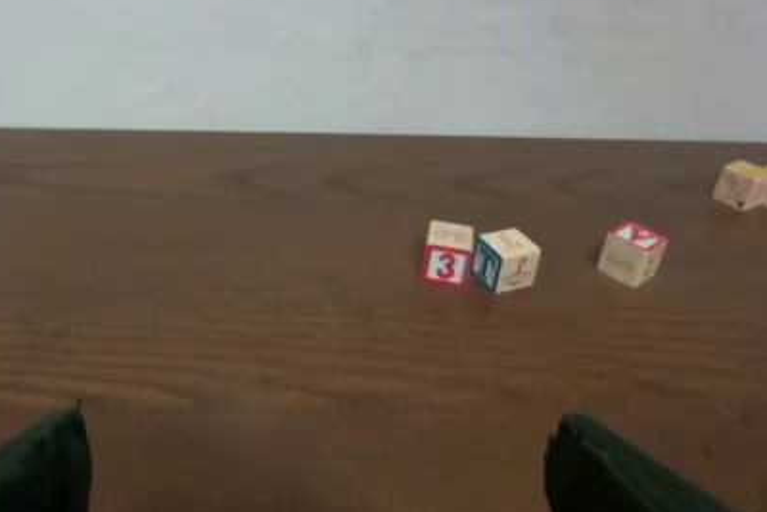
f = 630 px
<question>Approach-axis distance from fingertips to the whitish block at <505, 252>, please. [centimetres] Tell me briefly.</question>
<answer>I'd say 27.2 centimeters.</answer>
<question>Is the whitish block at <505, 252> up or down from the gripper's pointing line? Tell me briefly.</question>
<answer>You'd move down.</answer>
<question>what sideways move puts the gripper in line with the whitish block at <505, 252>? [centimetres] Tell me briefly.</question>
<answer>Close to 11.6 centimeters right.</answer>
